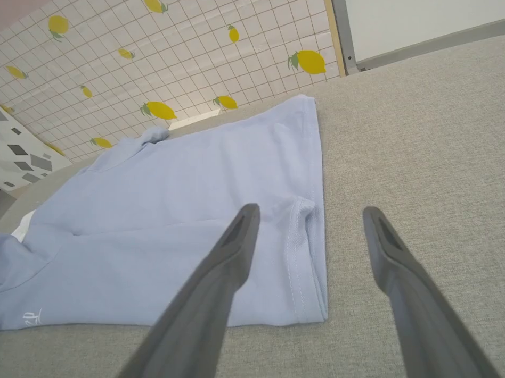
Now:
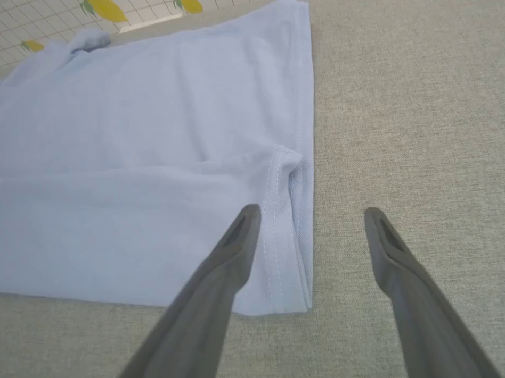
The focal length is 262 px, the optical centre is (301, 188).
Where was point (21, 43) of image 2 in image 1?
[90, 140]
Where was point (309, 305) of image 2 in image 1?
[325, 316]
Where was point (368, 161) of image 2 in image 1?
[366, 203]
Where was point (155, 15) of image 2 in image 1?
[199, 111]
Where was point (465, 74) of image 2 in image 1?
[437, 132]
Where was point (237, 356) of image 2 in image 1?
[268, 365]
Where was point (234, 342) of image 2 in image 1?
[266, 353]
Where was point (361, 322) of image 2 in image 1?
[369, 330]
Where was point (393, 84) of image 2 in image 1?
[382, 146]
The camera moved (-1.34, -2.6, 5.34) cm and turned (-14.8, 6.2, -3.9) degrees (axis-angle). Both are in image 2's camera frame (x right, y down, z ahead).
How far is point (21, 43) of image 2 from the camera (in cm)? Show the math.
Same point in image 1: (90, 140)
Lens distortion: too large to triangulate
Depth by eye ≈ 78.6 cm
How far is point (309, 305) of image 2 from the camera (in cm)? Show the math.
Same point in image 1: (325, 316)
Lens distortion: small
Corrected for the turn = (325, 316) rotated by (14.8, -6.2, 3.9) degrees = (290, 240)
Disparity in y = 240 - 305 = -65 px
Pixels from centre = 240 - 188 = 52 px
Depth = (focal length × move down - pixels from centre × move ahead) / disparity = (262 × (-2.6) - 52 × 5.34) / (-65) = (-681.2 - 277.68) / (-65) = -958.88 / (-65) = 14.8 cm
